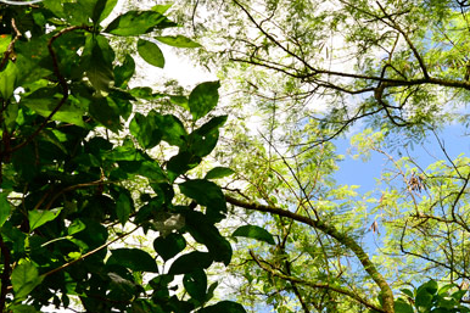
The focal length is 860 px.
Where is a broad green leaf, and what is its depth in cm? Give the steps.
Pixel: (138, 23)
Edges: (106, 27), (175, 23)
Size in pixels = √((175 - 106)² + (27 - 23)²) = 69 px
Real size ≈ 11.0 cm
Depth = focal length × real size / size in pixels = 860 × 11.0 / 69 = 137.1 cm
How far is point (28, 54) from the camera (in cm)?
134.1
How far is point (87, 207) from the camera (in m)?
1.700
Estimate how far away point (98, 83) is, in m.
1.351
